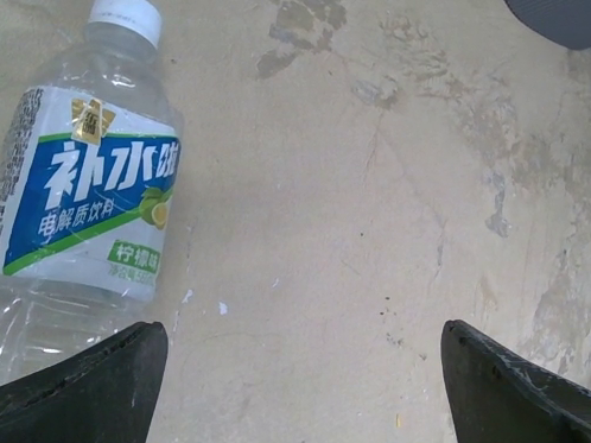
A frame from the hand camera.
Comparing the white cap with the bottle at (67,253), the fingertips are nearer to the bottle.
